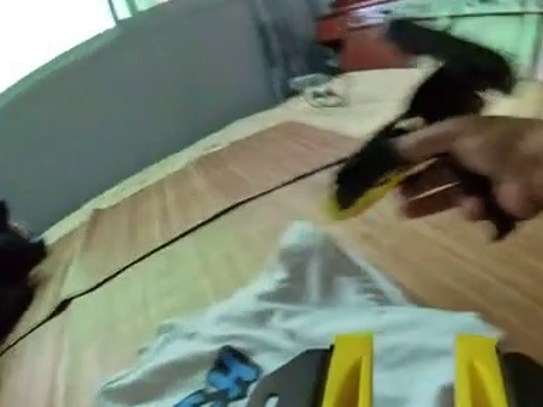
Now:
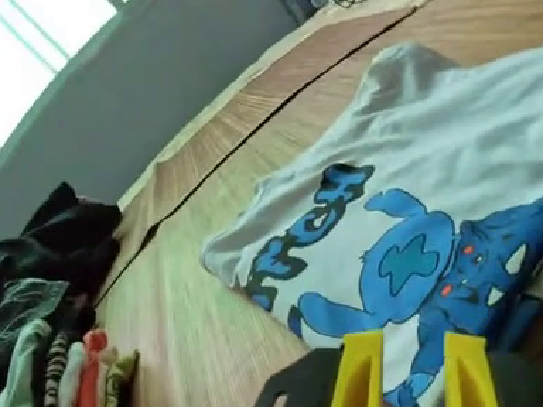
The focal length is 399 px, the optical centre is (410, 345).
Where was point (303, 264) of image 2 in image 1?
out of view
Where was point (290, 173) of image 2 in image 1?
[193, 329]
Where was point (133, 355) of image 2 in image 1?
out of view
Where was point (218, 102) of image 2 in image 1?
[171, 163]
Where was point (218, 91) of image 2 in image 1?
[180, 141]
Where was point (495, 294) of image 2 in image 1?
out of view
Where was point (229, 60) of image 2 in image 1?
[200, 113]
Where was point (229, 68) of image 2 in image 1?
[198, 122]
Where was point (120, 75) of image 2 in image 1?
[95, 93]
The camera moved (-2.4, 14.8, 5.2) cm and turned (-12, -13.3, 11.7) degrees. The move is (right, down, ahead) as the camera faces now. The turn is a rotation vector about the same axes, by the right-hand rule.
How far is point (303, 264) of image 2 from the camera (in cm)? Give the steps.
Same point in image 1: out of view, so can't triangulate
Depth ≈ 36.3 cm
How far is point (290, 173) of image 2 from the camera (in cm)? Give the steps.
Same point in image 1: (193, 329)
Lens distortion: too large to triangulate
Depth ≈ 48.1 cm
